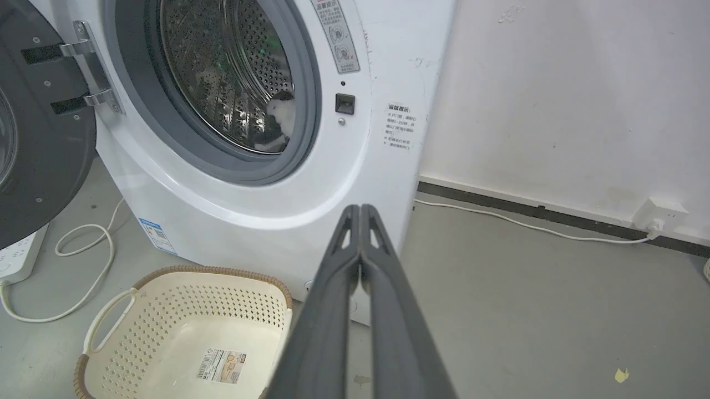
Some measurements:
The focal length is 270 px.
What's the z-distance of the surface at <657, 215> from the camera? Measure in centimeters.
Around 79.1 centimeters.

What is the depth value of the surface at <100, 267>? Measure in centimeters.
Roughly 70.2 centimeters from the viewpoint.

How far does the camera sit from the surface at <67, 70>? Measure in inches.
Around 15.2 inches.

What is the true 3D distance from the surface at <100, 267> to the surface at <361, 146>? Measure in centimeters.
Just about 80.4 centimeters.

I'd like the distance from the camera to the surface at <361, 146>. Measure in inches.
The surface at <361, 146> sits about 13.8 inches away.

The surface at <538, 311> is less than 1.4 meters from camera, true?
Yep

